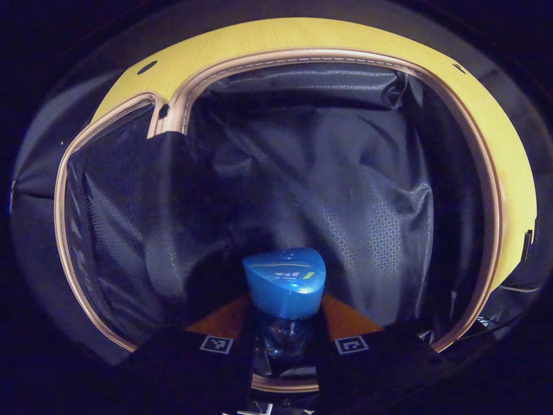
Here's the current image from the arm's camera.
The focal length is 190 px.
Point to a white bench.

I'd need a view that shows the white bench, and this one doesn't.

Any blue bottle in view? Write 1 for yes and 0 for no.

1

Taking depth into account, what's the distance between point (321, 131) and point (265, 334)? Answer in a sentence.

Taking depth into account, point (321, 131) and point (265, 334) are 18.2 cm apart.

